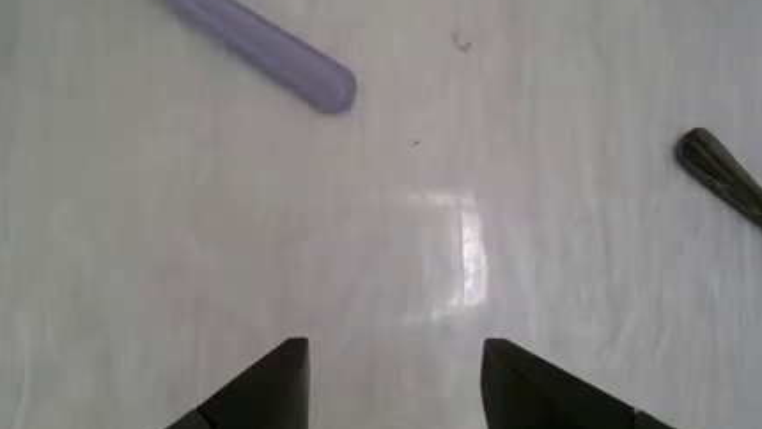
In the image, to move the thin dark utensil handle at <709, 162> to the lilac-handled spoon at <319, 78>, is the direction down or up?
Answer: up
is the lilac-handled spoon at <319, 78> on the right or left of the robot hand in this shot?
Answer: left
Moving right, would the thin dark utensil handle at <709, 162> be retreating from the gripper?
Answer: yes
